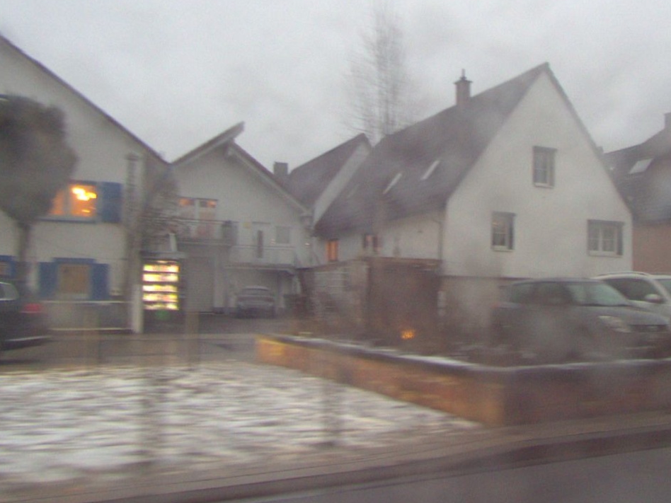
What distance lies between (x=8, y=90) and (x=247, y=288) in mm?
13954

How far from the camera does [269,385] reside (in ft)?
28.1

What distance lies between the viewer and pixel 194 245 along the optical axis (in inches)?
1415

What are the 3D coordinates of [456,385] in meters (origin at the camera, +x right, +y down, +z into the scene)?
(1.21, 1.28, 6.81)

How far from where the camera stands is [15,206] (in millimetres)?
18537

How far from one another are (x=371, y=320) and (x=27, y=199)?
12.0 metres

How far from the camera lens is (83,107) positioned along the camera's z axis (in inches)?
821

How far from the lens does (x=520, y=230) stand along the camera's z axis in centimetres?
2496

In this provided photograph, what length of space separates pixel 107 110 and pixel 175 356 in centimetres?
1129

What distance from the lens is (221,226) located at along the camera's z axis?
3579 cm

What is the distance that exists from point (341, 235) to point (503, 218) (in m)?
9.98

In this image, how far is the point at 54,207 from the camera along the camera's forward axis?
20.6 meters

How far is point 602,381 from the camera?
6.90 m

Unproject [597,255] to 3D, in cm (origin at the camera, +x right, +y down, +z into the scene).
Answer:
(1008, 17, 2624)

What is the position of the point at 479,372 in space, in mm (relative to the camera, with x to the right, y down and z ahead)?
(1357, 1089, 6432)

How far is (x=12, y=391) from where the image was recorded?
8.47 metres

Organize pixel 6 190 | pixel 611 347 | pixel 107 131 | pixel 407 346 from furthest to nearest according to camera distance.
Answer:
pixel 107 131
pixel 6 190
pixel 407 346
pixel 611 347

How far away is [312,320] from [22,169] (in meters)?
10.1

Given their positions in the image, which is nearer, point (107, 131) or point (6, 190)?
point (6, 190)

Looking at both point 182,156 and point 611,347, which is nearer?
point 611,347

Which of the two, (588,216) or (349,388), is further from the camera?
(588,216)

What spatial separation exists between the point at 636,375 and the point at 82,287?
17247 mm

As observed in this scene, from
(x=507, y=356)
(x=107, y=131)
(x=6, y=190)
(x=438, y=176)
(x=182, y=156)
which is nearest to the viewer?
(x=507, y=356)
